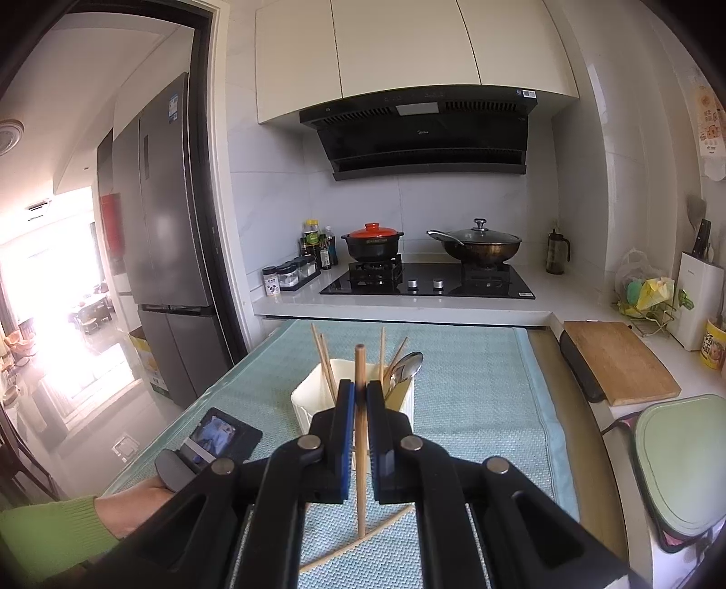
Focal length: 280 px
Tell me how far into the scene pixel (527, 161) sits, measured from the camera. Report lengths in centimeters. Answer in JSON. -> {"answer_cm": 97.5}
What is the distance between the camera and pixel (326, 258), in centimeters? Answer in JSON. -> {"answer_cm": 136.4}
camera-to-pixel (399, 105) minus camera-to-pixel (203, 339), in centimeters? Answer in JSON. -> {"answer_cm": -33.4}
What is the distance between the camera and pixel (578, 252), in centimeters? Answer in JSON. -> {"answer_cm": 83.8}
